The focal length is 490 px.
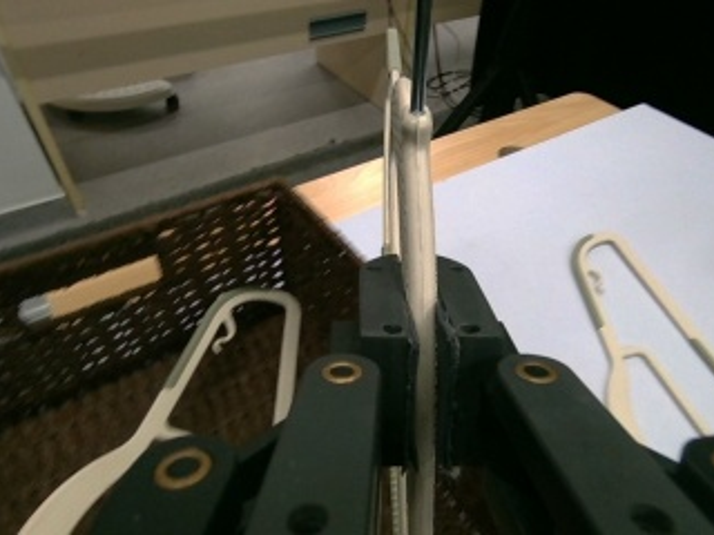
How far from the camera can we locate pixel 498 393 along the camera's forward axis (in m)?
0.07

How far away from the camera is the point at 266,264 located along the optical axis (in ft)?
1.21

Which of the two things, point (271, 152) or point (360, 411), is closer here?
point (360, 411)

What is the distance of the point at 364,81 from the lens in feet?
6.33

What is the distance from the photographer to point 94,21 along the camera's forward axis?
1.15m

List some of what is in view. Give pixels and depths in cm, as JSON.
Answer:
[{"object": "basket", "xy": [23, 377], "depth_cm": 30.4}]

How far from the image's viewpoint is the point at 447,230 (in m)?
0.48

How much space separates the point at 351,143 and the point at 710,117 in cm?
103.7

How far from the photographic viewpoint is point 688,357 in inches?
15.21

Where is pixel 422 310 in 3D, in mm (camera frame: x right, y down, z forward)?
(12, 8, 89)

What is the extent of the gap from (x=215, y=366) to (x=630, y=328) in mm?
339

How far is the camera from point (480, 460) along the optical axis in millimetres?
82

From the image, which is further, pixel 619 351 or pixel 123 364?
pixel 619 351

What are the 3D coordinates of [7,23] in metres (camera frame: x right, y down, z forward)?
(-0.765, -0.536, 1.061)

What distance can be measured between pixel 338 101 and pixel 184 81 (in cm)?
63.7

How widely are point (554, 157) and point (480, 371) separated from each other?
578 millimetres

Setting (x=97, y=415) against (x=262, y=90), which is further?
(x=262, y=90)

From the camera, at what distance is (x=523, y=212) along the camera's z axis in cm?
50.9
